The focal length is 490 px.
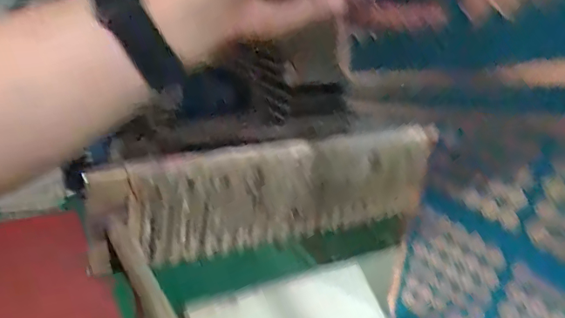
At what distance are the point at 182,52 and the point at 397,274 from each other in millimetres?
344

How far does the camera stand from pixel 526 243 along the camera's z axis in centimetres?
41.1

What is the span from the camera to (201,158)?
354mm

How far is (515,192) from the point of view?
1.351 feet

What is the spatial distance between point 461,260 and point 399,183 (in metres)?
0.092

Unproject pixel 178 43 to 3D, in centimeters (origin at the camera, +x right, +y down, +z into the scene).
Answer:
(-6.9, -7.6, 32.3)

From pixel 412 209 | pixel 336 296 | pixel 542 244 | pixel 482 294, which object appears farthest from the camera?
pixel 336 296

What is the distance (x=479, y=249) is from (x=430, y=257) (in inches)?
2.34

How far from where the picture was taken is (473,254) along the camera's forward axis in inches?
17.87

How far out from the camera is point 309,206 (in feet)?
1.395

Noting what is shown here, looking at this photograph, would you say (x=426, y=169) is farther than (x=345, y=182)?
Yes

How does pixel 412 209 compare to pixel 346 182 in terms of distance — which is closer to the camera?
pixel 346 182

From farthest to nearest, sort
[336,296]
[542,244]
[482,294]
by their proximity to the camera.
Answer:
[336,296] > [482,294] > [542,244]

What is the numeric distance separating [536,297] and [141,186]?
0.326 meters

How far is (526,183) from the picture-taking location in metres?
0.402

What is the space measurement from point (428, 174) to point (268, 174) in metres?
0.179

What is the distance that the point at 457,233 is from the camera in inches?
18.25

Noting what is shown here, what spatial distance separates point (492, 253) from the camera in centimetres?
43.7

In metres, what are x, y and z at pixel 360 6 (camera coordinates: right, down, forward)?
(0.054, -0.106, 0.344)

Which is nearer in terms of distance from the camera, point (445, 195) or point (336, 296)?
point (445, 195)

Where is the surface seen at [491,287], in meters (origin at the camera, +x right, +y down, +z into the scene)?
(0.186, 0.115, 0.443)

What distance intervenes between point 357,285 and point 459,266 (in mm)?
173

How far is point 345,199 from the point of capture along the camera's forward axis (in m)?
0.444
